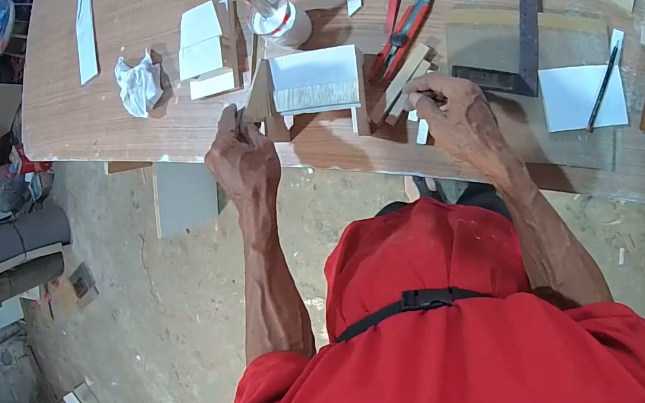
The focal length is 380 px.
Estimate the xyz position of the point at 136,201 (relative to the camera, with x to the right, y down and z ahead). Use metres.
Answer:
(-0.918, -0.010, 1.718)

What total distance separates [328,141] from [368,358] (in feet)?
1.116

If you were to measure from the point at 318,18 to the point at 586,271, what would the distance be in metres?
0.479

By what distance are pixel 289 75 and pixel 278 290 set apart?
0.901ft

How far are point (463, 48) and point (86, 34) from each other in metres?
0.771

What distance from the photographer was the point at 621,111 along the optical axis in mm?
380

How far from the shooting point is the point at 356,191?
4.404 ft

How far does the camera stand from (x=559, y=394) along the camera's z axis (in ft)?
0.575

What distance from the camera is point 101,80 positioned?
67.9cm

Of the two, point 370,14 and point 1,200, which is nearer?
point 370,14

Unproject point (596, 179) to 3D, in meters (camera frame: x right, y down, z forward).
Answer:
(0.380, -0.036, 0.429)

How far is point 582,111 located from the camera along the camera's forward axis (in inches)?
15.80

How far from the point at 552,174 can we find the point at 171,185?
1.522 meters

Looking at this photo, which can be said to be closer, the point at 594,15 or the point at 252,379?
the point at 252,379

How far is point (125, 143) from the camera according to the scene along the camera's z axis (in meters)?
0.681

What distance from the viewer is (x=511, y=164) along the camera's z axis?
344mm

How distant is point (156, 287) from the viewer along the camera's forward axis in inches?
69.31

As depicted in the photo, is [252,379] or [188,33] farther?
[188,33]

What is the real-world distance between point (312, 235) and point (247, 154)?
1.046 metres

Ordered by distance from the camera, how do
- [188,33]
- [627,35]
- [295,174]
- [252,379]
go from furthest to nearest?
1. [295,174]
2. [188,33]
3. [627,35]
4. [252,379]

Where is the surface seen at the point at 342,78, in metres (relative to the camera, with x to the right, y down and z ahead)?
(0.024, -0.156, 0.462)

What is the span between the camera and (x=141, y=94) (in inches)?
23.33

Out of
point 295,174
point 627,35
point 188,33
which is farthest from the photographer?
point 295,174
